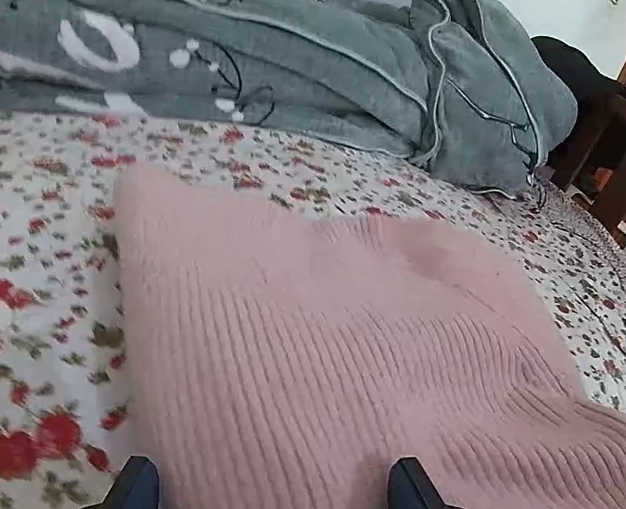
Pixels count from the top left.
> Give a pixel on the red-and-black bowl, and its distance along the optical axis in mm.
Not in this picture
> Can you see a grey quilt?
Yes
